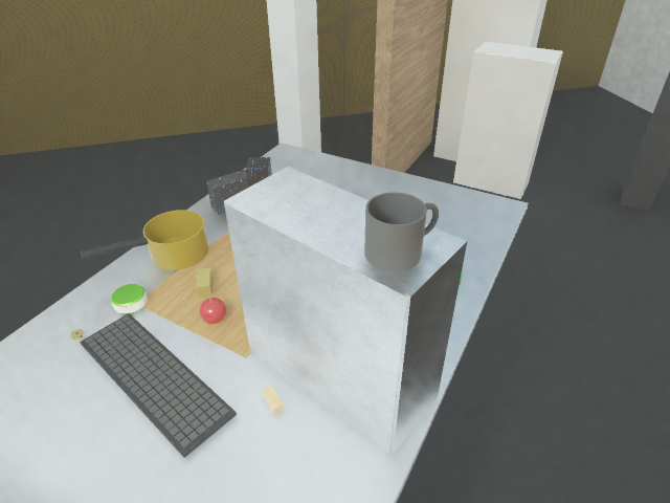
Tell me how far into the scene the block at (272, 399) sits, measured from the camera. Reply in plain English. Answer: Along the camera's viewing axis, the block at (272, 399) is 1049 millimeters out.
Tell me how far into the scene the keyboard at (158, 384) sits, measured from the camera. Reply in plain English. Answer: Along the camera's viewing axis, the keyboard at (158, 384) is 1086 millimeters out.
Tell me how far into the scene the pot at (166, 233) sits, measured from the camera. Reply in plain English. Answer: Along the camera's viewing axis, the pot at (166, 233) is 1510 millimeters out.
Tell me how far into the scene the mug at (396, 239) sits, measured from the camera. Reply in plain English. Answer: Along the camera's viewing axis, the mug at (396, 239) is 713 millimeters out.
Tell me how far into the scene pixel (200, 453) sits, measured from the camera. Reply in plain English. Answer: Along the camera's viewing axis, pixel (200, 453) is 974 millimeters out.
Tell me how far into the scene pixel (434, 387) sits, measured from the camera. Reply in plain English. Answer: Along the camera's viewing axis, pixel (434, 387) is 1017 millimeters out.
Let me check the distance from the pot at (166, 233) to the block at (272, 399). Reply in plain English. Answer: The Euclidean distance from the pot at (166, 233) to the block at (272, 399) measures 703 millimeters.
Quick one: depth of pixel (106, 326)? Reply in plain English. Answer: Pixel (106, 326) sits 1226 millimeters from the camera.
